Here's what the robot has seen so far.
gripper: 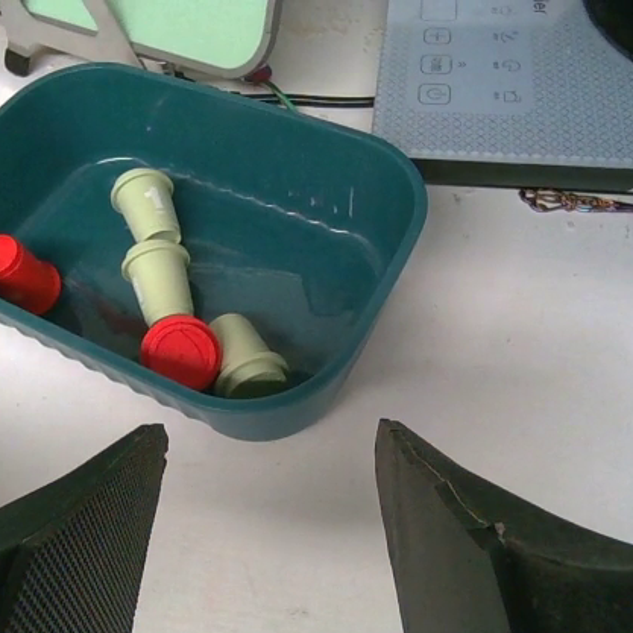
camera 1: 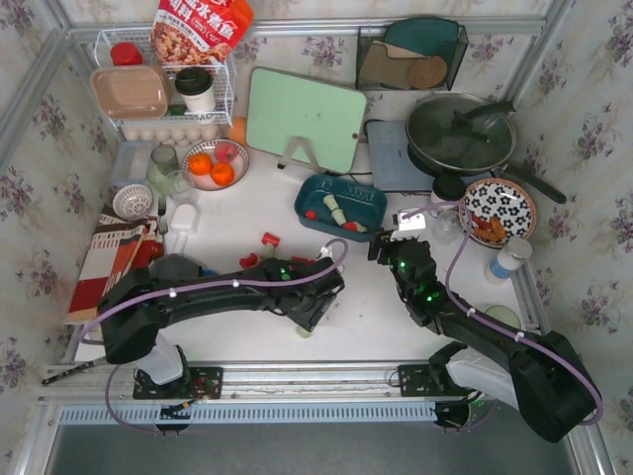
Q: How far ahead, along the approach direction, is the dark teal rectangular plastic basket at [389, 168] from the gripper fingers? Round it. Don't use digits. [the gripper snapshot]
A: Eighteen centimetres.
